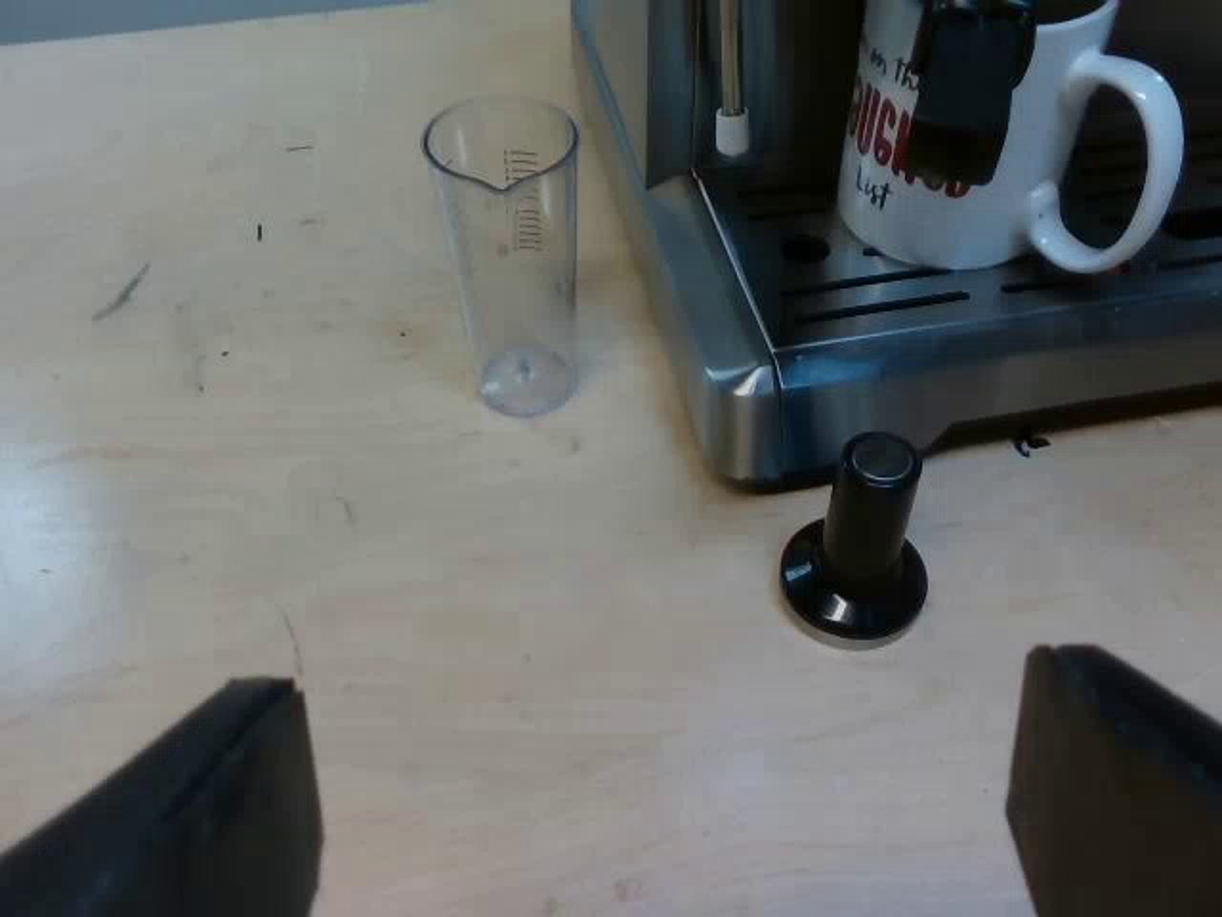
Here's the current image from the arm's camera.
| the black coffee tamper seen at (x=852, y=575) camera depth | 0.37 metres. |
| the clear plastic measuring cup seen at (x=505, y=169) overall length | 0.12 metres. |
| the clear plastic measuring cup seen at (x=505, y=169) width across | 0.04 metres. |
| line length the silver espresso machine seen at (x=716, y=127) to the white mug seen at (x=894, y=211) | 0.07 metres. |
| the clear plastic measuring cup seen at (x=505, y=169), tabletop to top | 0.11 metres. |
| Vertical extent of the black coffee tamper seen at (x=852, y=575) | 0.07 metres. |
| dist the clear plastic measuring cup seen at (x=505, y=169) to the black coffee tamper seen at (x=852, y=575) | 0.18 metres. |
